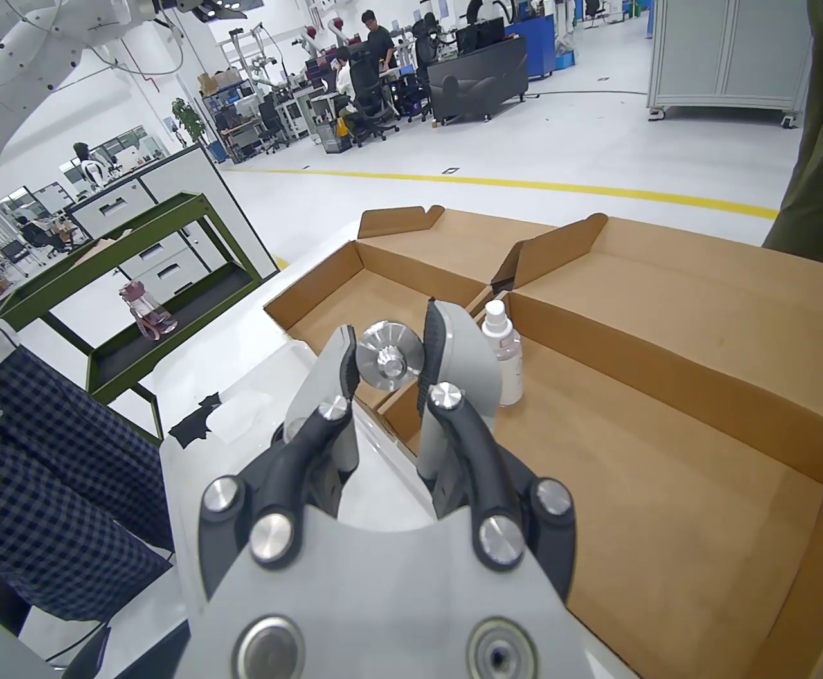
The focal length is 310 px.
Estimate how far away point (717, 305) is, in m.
0.308
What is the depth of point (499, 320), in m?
0.258
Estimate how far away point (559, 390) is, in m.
0.332
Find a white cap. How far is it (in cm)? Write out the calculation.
Location: (496, 326)
Endpoints: (497, 299), (497, 336)
Size in the image = 336 - 299 = 37 px
True size ≈ 3.2 cm
Distance from the camera = focal length × true size / size in the image = 310 × 3.2 / 37 = 26.8 cm
